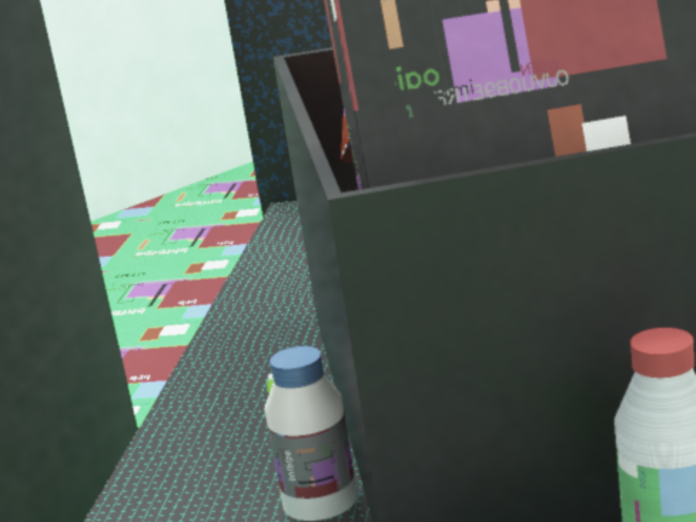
**Estimate the distance from the camera to the box at [526, 49]. I need it in cm. Round it.**
72

**Estimate the distance from the camera to the bottle at [308, 437]. I need it in cm. Round it.**
78

**Estimate the distance from the camera to the surface at [248, 377]. I need it in cm. Round it.**
101

**Estimate the distance from the camera to the surface at [374, 84]. I need it in cm. Round it.**
71

**Estimate the distance from the camera to the surface at [407, 467]. I need it in cm. Round it.**
72

